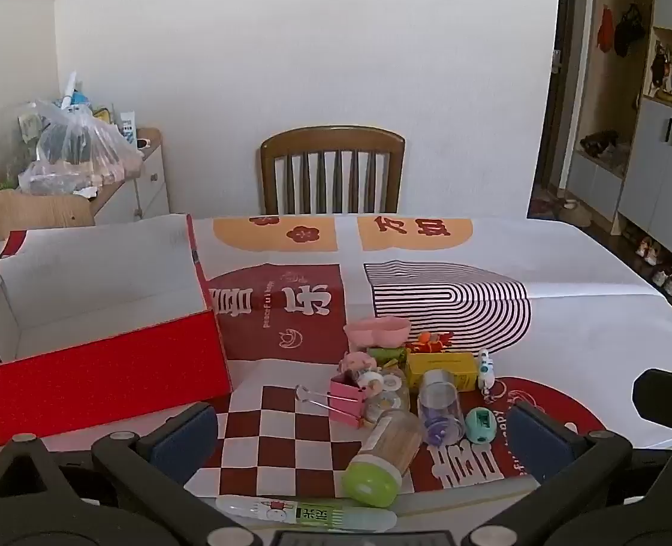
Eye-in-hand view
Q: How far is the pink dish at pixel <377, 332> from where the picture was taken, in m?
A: 0.474 metres
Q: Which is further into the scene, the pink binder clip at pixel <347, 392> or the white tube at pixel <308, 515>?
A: the pink binder clip
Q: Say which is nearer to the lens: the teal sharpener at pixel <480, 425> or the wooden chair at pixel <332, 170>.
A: the teal sharpener
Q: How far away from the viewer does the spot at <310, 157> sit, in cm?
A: 138.1 centimetres
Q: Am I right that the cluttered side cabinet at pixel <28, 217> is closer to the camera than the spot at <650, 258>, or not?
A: yes
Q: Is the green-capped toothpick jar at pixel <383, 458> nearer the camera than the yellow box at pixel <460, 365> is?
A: yes
